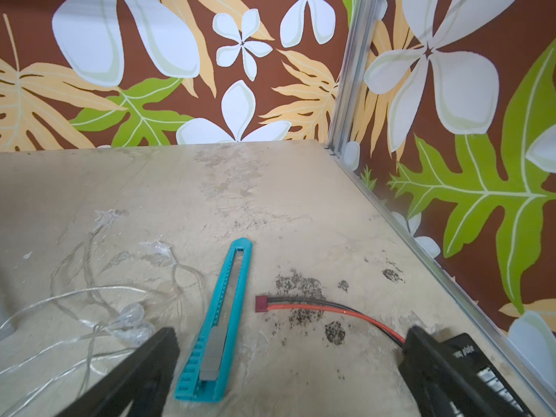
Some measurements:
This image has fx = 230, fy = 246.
- Sideways adjustment for the teal utility knife at pixel (221, 325), in centimeters? Reply in plain English.
- Close to 5.8 cm to the left.
- Forward distance along the gripper's pointing direction, fingertips to the teal utility knife at pixel (221, 325), in centimeters? Reply in plain English.
- The teal utility knife at pixel (221, 325) is 7.1 cm ahead.
